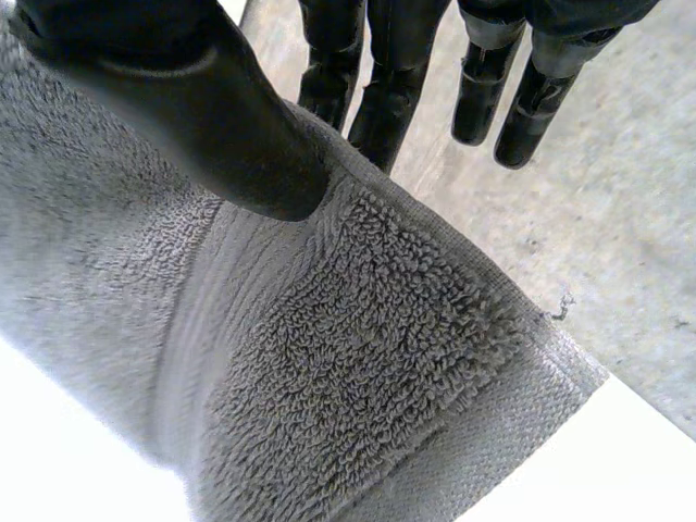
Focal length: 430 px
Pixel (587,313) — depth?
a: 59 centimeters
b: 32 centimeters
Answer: a
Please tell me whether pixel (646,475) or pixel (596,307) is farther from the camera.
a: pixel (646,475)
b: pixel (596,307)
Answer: b
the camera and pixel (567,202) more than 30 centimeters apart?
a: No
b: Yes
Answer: b
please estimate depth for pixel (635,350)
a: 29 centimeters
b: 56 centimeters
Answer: b
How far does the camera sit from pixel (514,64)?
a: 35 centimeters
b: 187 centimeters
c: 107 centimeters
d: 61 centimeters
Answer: d
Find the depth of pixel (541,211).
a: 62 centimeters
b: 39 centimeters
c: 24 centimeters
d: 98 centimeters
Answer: a
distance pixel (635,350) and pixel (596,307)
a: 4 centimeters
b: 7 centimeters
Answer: b
